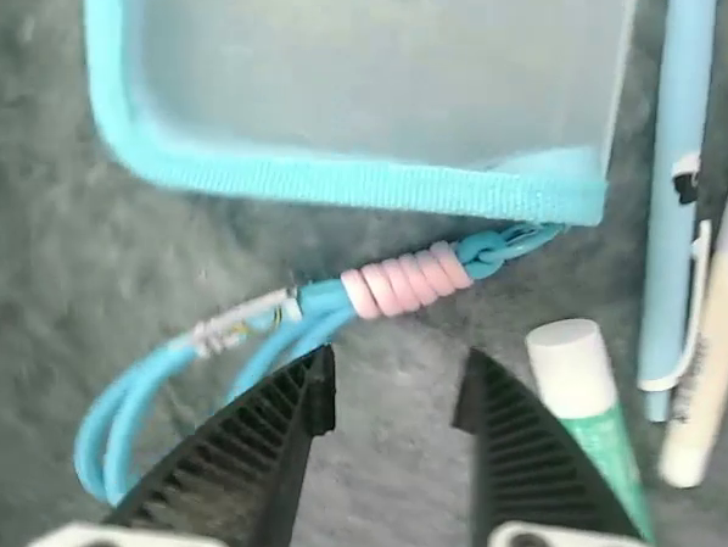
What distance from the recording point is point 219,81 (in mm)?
154

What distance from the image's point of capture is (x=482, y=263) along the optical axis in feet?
0.496

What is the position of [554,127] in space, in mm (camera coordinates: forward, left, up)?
(149, -52, 40)

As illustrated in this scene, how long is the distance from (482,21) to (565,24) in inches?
0.85

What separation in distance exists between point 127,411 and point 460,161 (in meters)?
0.123

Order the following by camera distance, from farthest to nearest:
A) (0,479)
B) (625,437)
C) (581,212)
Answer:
1. (0,479)
2. (625,437)
3. (581,212)

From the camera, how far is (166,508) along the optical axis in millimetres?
82

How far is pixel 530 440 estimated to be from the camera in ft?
0.327

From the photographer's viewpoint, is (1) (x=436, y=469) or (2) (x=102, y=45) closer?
(2) (x=102, y=45)

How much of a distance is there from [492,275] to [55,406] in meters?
0.143

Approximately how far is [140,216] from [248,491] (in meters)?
0.103

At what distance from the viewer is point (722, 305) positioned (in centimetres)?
14.8

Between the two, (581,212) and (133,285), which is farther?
(133,285)

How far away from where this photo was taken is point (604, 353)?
0.150 m

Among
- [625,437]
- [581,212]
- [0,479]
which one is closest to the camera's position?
[581,212]

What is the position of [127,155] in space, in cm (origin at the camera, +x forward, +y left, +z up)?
(14.3, 6.0, 3.0)

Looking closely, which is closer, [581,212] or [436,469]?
[581,212]

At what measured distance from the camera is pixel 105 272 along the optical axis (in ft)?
0.548

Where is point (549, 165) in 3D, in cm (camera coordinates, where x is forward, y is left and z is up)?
(14.0, -4.8, 2.8)

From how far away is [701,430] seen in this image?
0.155 meters

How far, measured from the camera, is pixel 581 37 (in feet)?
0.474

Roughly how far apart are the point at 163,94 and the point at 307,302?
2.73 inches

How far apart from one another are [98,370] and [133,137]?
0.076m
